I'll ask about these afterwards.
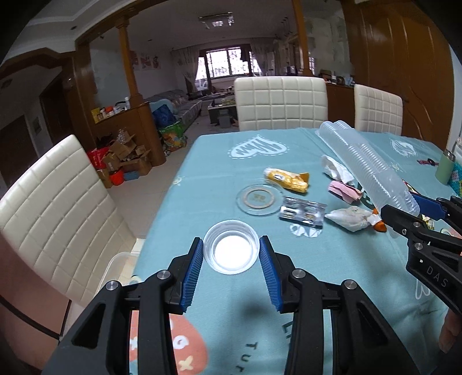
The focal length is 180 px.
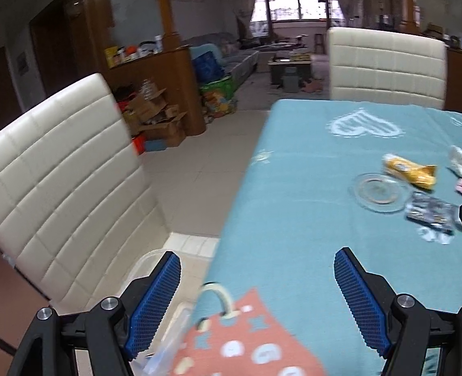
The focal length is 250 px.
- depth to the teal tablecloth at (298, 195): 0.321 m
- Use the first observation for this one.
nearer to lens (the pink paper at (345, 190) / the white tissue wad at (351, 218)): the white tissue wad
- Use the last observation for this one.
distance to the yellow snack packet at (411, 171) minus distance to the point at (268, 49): -4.084 m
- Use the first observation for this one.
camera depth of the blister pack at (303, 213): 0.266 m
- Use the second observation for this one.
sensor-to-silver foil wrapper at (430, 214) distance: 0.238 m
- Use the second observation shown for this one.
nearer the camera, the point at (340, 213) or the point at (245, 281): the point at (245, 281)
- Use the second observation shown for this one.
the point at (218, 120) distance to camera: 2.567 m
